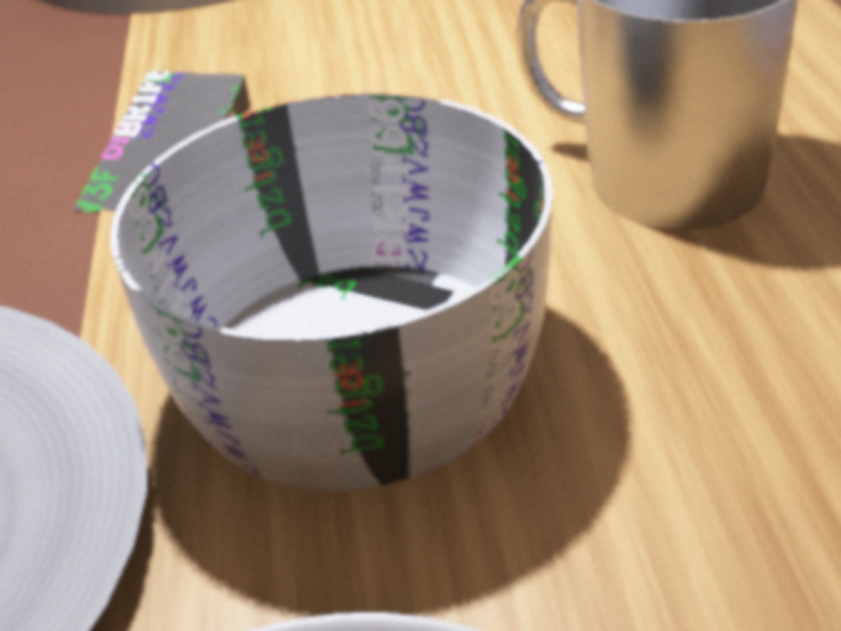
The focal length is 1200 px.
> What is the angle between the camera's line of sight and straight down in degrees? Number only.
51
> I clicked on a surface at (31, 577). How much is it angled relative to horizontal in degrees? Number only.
12
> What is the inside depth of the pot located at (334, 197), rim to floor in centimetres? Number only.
7.4
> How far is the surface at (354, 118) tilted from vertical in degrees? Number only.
1
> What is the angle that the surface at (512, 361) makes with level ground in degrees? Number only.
79
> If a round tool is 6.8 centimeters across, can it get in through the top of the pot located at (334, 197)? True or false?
True.
